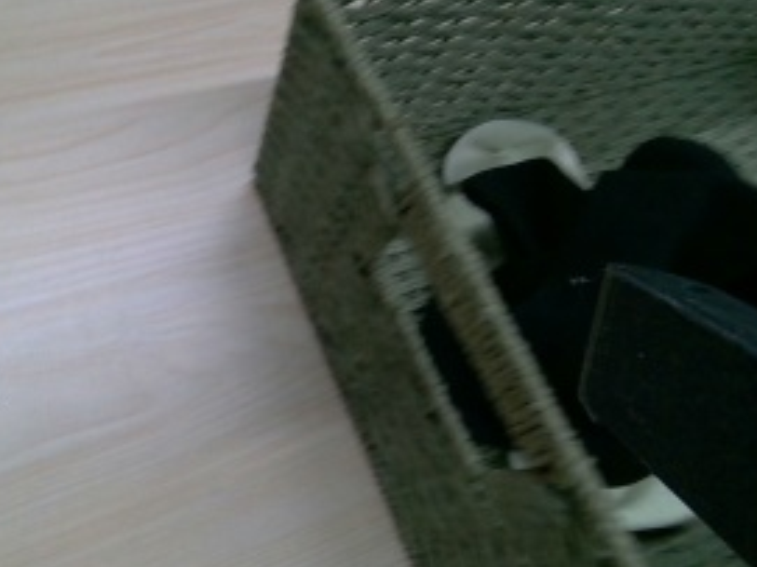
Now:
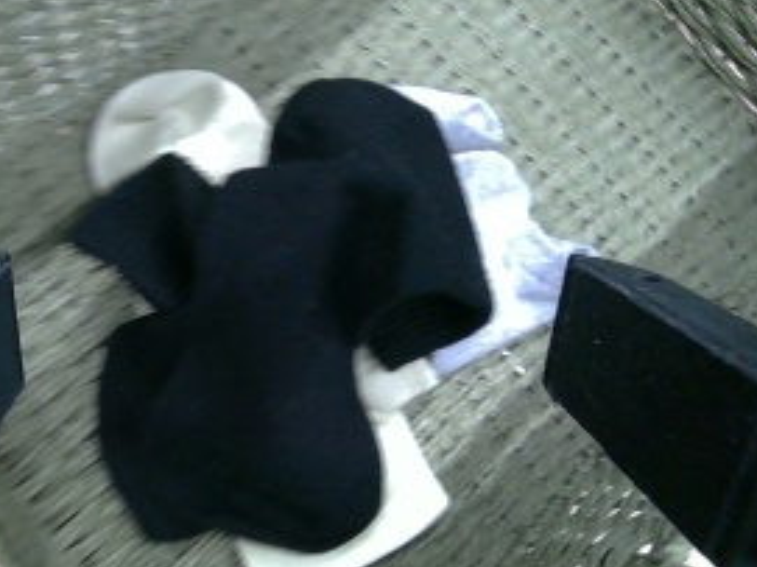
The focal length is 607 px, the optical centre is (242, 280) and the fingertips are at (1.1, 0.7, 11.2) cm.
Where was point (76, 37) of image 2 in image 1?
[481, 70]
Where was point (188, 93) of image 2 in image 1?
[531, 140]
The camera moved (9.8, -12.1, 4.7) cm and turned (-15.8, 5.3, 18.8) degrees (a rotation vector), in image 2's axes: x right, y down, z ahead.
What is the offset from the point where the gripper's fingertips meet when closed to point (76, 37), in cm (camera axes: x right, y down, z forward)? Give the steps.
In image 1: (481, 70)
Lens distortion: small
Without the rotation = (481, 70) rotated by (15.8, -5.3, -18.8) degrees = (333, -201)
Disparity in x = 333 − 76 = 257 px
Pixels from centre = 333 − 242 = 91 px
Depth = (focal length × move right − pixels from centre × move ahead) / disparity = (607 × 9.8 − 91 × 4.7) / 257 = (5948.6 − 427.7) / 257 = 5520.9 / 257 = 21.5 cm
Right of the camera = (x − centre x) × depth / focal length = (76 − 242) × 21.5 / 607 = -5.9 cm
Down from the camera = (y − centre y) × depth / focal length = (37 − 280) × 21.5 / 607 = -8.6 cm
Offset = (right, down, depth) − fingertips = (-5.9, -8.6, 21.5) − (1.1, 0.7, 11.2) = (-7.0, -9.3, 10.3) cm
Would the fingertips close on that exact spot? no
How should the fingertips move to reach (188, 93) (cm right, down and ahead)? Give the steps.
In image 1: (531, 140)
Lens distortion: small
Without the rotation = (531, 140) rotated by (15.8, -5.3, -18.8) degrees = (404, -131)
Disparity in y = -131 − 93 = -224 px
Pixels from centre = -131 − 280 = -411 px
Depth = (focal length × move down − pixels from centre × move ahead) / disparity = (607 × (-12.1) − (-411) × 4.7) / (-224) = (-7344.7 − (-1931.7)) / (-224) = -5413 / (-224) = 24.2 cm
Right of the camera = (x − centre x) × depth / focal length = (188 − 242) × 24.2 / 607 = -2.2 cm
Down from the camera = (y − centre y) × depth / focal length = (93 − 280) × 24.2 / 607 = -7.5 cm
Offset = (right, down, depth) − fingertips = (-2.2, -7.5, 24.2) − (1.1, 0.7, 11.2) = (-3.3, -8.2, 13.0) cm
Would the fingertips close on that exact spot? no
